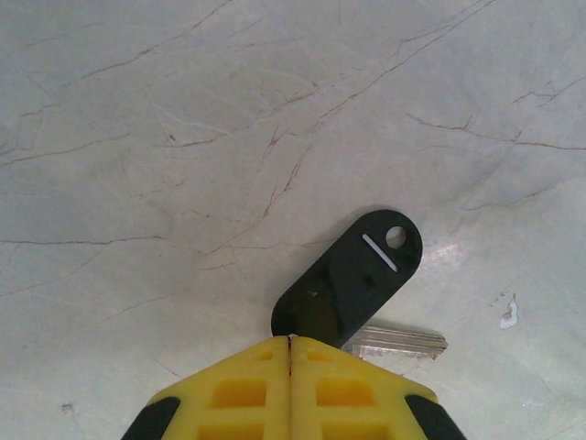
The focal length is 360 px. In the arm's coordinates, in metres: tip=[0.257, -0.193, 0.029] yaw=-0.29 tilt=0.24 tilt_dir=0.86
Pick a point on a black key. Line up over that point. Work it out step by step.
Black key: pixel (352, 273)
Where the gripper would land: (287, 338)
Offset right in the image ≈ 0.018 m
Offset up in the image ≈ 0.019 m
Image right, in the arm's axes = (cos(yaw), sin(yaw)) = (cos(-0.29), sin(-0.29)) = (0.958, -0.286)
Image up, in the arm's axes = (-sin(yaw), cos(yaw)) = (0.286, 0.958)
Move = offset right · image right + offset up · image up = 0.018 · (0.958, -0.286) + 0.019 · (0.286, 0.958) = (0.023, 0.013) m
New position = tip + move = (0.257, -0.193) + (0.023, 0.013) = (0.280, -0.180) m
Length of the move = √(0.023² + 0.013²) = 0.026 m
Lined up to begin with (within 0.02 m)? 0.026 ≥ 0.02, so no
